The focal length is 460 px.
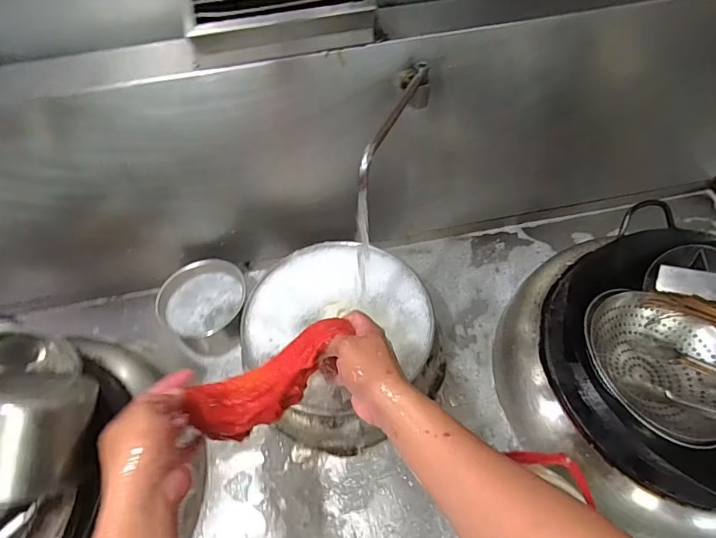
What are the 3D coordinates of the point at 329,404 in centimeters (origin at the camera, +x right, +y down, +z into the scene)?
(-4.4, 21.2, 71.5)

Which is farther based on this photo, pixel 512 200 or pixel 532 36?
pixel 512 200

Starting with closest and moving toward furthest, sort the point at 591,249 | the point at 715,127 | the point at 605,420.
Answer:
the point at 605,420
the point at 591,249
the point at 715,127

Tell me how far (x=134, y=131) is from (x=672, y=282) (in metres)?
0.95

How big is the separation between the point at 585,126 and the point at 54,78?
1005 mm

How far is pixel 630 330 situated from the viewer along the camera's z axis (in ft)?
2.52

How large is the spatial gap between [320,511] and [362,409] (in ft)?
1.23

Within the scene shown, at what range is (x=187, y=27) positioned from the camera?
61.2cm

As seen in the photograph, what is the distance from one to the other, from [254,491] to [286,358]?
0.38 metres

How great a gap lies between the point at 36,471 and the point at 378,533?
1.654ft

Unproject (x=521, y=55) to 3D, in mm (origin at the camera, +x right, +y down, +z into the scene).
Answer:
(281, -366, 786)

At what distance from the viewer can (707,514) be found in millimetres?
673

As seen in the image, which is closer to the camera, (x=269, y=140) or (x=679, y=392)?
(x=679, y=392)

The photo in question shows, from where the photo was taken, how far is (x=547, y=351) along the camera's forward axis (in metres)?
0.77

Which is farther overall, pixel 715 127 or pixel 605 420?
pixel 715 127

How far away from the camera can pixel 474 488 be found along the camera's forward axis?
39.6 cm

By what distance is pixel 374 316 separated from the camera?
0.83 meters

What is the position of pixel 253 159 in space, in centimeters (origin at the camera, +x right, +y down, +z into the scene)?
(-21.0, -22.0, 92.2)

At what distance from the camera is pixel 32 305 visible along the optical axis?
104.8 cm

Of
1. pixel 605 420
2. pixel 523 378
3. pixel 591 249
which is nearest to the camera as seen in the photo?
pixel 605 420

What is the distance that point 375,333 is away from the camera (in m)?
0.54

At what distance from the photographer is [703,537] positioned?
686 mm

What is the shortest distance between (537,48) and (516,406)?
2.036 ft
